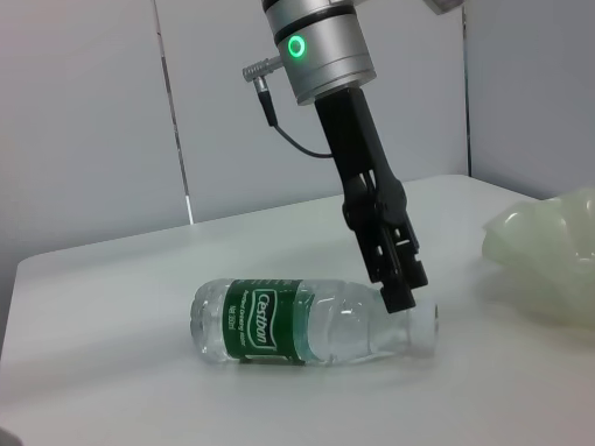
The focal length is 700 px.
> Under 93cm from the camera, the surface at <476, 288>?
Yes
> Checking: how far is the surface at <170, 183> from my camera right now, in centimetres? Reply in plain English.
The distance between the lens and the surface at <170, 183> is 91.6cm.
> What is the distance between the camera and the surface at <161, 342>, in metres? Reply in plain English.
The camera sees the surface at <161, 342> at a depth of 0.582m.
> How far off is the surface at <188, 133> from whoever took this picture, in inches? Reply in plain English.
The depth of the surface at <188, 133> is 35.7in.
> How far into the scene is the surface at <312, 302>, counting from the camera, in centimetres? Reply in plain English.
From the lens, the surface at <312, 302> is about 49.8cm away.
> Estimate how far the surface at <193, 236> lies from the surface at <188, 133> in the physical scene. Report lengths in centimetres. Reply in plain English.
The distance separating the surface at <188, 133> and the surface at <193, 236> is roughly 14.1cm.
